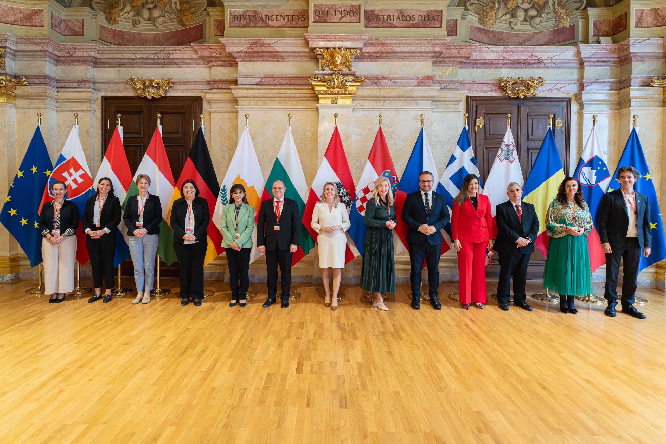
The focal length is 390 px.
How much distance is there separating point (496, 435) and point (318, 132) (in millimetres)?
4855

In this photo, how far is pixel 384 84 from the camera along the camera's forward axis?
6.11 metres

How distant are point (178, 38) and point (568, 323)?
7.42 m

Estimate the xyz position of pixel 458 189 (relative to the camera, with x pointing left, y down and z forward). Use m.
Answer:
(-1.79, -0.47, 5.50)

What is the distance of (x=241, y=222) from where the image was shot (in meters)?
4.95

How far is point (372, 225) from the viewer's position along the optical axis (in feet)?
15.9

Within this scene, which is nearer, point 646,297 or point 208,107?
point 646,297

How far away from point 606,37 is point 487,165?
112 inches

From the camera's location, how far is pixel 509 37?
680cm

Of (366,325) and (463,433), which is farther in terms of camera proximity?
(366,325)

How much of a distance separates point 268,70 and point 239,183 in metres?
2.07

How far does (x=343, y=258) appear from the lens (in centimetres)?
502

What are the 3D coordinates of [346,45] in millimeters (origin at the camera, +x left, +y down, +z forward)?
(-201, -2705, 5891)

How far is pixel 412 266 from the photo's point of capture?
5.03 m

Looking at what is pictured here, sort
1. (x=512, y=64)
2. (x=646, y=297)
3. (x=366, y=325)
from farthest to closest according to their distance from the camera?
(x=512, y=64) > (x=646, y=297) > (x=366, y=325)

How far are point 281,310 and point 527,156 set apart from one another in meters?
4.87

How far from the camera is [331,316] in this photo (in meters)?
4.58

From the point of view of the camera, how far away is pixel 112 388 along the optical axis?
2.81 meters

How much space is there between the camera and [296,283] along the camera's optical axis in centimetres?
622

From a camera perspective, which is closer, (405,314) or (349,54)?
(405,314)

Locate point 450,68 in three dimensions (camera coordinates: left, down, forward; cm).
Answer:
(-194, -253, 634)

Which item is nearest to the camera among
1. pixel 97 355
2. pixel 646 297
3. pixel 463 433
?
pixel 463 433

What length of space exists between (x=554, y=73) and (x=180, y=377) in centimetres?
704
